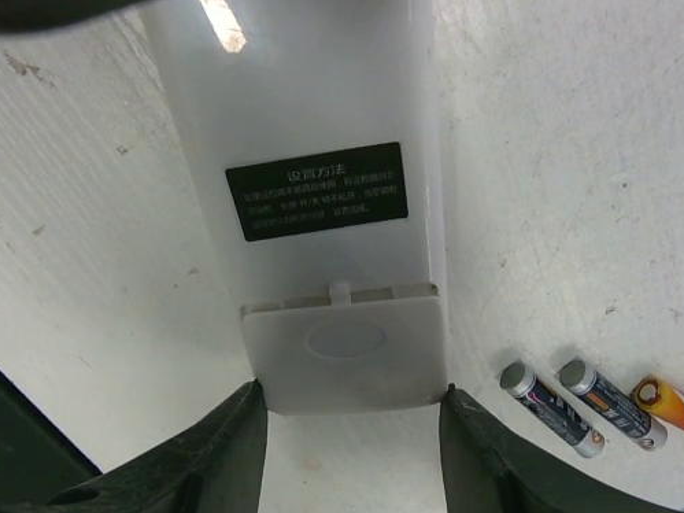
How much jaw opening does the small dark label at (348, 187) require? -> Just about 0.6 inches.
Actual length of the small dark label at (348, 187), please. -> Probably 1.4 inches.
